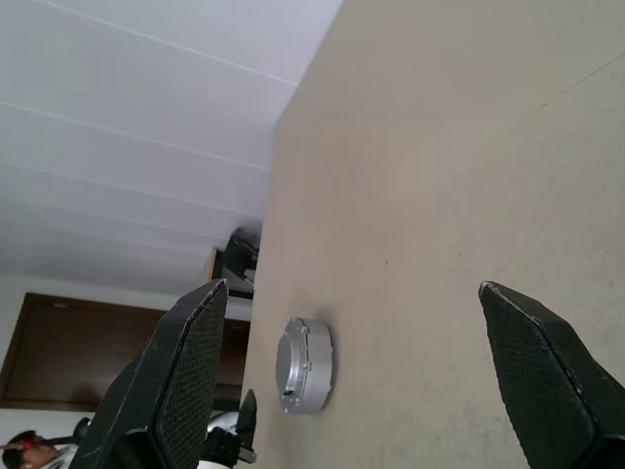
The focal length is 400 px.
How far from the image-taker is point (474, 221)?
222 millimetres

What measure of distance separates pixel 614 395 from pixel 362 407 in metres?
0.25

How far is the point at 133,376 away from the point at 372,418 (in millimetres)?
243

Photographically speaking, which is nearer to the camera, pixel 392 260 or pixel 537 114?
pixel 537 114

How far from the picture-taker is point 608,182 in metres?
0.16

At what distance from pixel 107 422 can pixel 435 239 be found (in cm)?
22.2

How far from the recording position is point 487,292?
0.10 m

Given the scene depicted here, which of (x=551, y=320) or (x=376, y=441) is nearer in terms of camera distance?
(x=551, y=320)

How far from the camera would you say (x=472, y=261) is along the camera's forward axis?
21.6 centimetres

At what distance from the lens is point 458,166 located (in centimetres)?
24.6

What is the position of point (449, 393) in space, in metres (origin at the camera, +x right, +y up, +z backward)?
(0.073, -0.085, -0.211)

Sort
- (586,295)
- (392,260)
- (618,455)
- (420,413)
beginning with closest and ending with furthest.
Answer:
(618,455) < (586,295) < (420,413) < (392,260)

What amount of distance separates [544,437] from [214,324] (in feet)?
0.23

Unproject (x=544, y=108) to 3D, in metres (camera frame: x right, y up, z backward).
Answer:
(0.114, 0.062, -0.194)

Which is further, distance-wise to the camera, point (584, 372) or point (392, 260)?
point (392, 260)

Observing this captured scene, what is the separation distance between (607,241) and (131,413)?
170 mm

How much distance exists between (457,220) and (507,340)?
0.508ft

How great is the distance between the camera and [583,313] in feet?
0.51

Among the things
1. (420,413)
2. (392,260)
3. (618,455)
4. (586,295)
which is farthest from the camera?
(392,260)

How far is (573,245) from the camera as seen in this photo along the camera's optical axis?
164 millimetres

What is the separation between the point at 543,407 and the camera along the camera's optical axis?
7.5 cm

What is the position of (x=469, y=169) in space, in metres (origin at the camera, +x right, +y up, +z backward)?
(0.094, 0.039, -0.237)

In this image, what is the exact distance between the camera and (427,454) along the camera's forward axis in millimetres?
215
